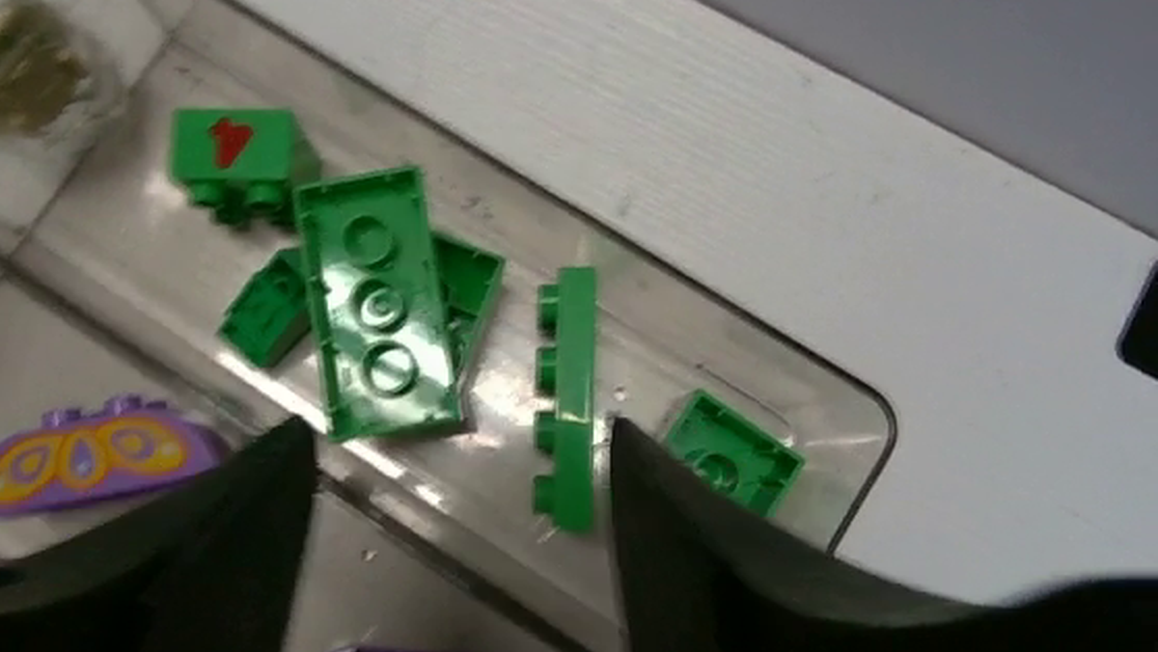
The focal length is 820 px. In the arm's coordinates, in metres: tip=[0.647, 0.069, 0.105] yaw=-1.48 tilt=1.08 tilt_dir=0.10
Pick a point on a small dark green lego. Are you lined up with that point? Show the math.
Small dark green lego: pixel (723, 447)
Where the gripper would land if lowered straight down: (476, 459)
Error right in the picture ≈ 0.062 m
Error up in the picture ≈ 0.002 m
Picture right, in the arm's axes = (cos(yaw), sin(yaw)) = (cos(-1.48), sin(-1.48)) = (0.091, -0.996)
Picture up, in the arm's axes = (-sin(yaw), cos(yaw)) = (0.996, 0.091)
Move = error right × picture right + error up × picture up = 0.062 × (0.091, -0.996) + 0.002 × (0.996, 0.091) = (0.008, -0.062) m
Target = tip + move = (0.647, 0.069) + (0.008, -0.062) = (0.655, 0.007) m
Distance to move = √(0.008² + (-0.062)²) = 0.063 m
Lined up (within 0.02 m)? 0.063 ≥ 0.02, so no
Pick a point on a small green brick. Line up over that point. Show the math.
Small green brick: pixel (237, 158)
Where the gripper would land if lowered straight down: (476, 459)
Error right in the picture ≈ -0.061 m
Error up in the picture ≈ 0.074 m
Picture right, in the arm's axes = (cos(yaw), sin(yaw)) = (cos(-1.48), sin(-1.48)) = (0.091, -0.996)
Picture up, in the arm's axes = (-sin(yaw), cos(yaw)) = (0.996, 0.091)
Move = error right × picture right + error up × picture up = -0.061 × (0.091, -0.996) + 0.074 × (0.996, 0.091) = (0.068, 0.067) m
Target = tip + move = (0.647, 0.069) + (0.068, 0.067) = (0.715, 0.136) m
Distance to move = √(0.068² + 0.067²) = 0.095 m
Lined up to begin with (within 0.02 m)? 0.095 ≥ 0.02, so no
